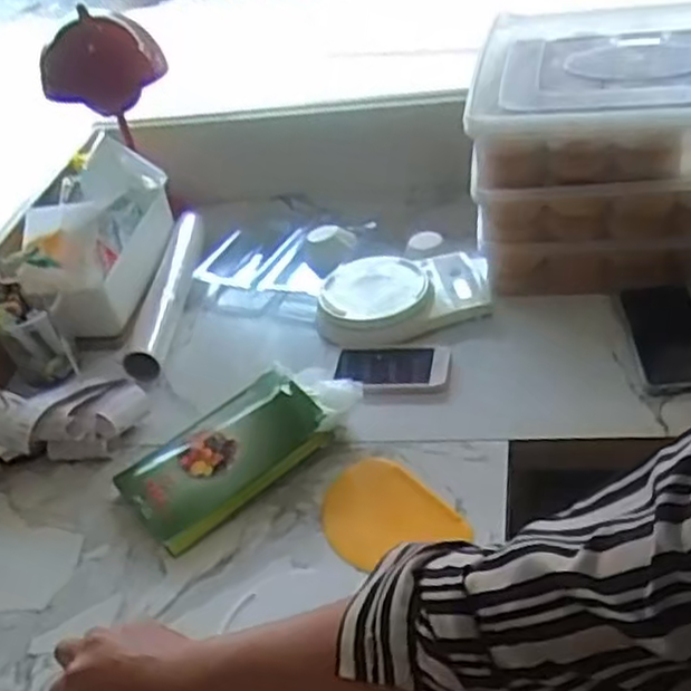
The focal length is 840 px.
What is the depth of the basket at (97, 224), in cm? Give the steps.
Edges: (160, 169), (59, 319)
True size: about 22.0 cm
Size in the image = sqrt((160 - 59)^2 + (319 - 169)^2) = 181 px
Depth = focal length * true size / size in the image = 840 * 22.0 / 181 = 102.1 cm
